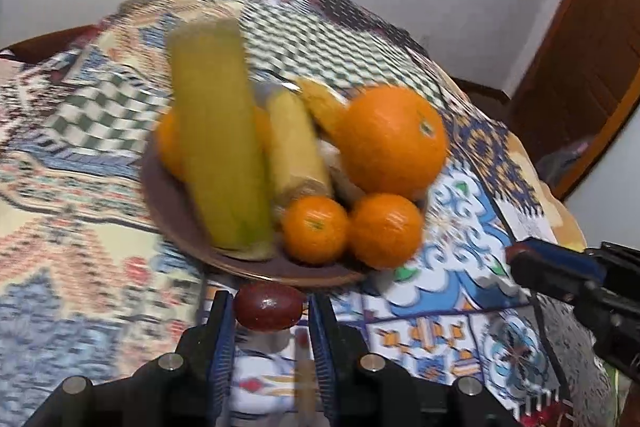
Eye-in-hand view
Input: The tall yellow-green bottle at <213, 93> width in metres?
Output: roughly 0.033 m
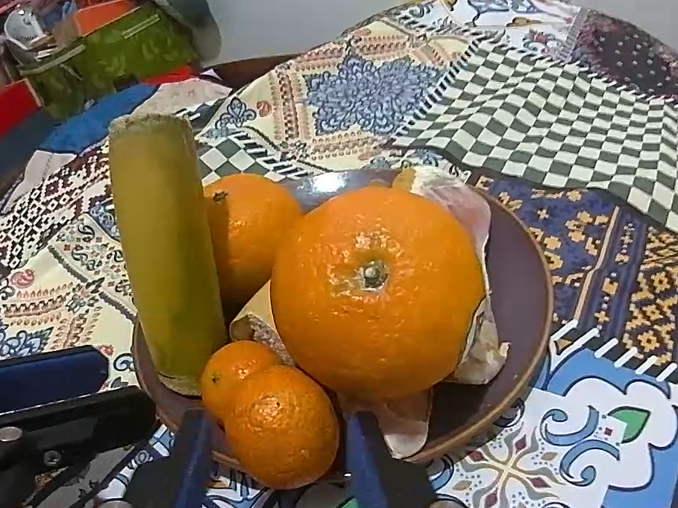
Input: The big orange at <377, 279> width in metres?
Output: roughly 0.056 m
